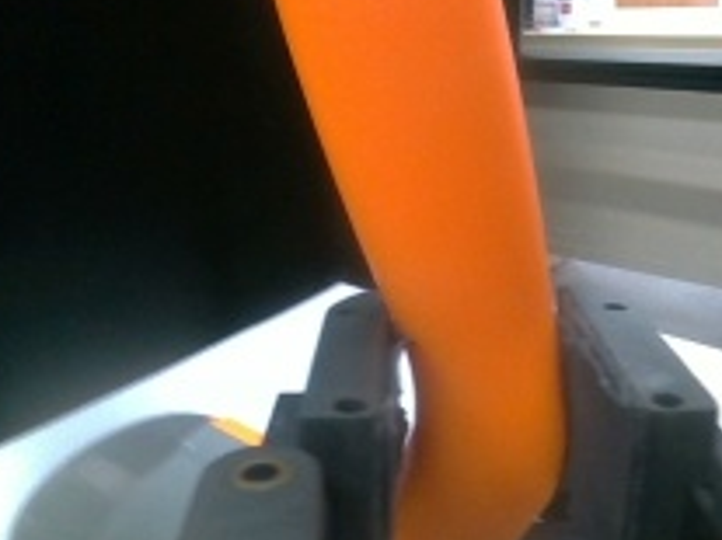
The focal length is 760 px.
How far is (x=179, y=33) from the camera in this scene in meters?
1.421

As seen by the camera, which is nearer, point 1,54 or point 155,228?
point 1,54

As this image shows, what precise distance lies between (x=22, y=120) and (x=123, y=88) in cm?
18.5

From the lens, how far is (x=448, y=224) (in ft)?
0.263

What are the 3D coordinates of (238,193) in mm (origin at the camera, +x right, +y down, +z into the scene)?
(-244, -153, 1560)

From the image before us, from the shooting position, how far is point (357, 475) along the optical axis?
0.074 m

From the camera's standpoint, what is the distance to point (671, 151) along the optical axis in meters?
1.456

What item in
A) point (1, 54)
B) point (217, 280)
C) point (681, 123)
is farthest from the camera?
point (217, 280)

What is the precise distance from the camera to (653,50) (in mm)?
1234

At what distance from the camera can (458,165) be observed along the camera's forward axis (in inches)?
3.11

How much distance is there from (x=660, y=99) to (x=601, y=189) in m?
0.227

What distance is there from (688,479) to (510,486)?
24 mm

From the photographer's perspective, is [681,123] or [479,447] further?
[681,123]

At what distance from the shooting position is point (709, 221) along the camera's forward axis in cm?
143.5

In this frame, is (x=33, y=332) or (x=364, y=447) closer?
(x=364, y=447)

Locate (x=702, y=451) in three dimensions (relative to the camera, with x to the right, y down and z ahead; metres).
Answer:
(0.033, 0.018, 0.071)

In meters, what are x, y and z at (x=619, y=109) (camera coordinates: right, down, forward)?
(0.518, -0.321, 1.505)

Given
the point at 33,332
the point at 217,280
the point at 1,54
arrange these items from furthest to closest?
1. the point at 217,280
2. the point at 33,332
3. the point at 1,54

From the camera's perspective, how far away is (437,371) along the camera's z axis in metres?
0.091

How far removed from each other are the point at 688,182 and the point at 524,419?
1501 millimetres

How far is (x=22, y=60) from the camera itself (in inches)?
48.87

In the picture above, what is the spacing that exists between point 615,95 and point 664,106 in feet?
0.343

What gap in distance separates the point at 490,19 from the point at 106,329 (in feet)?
4.638
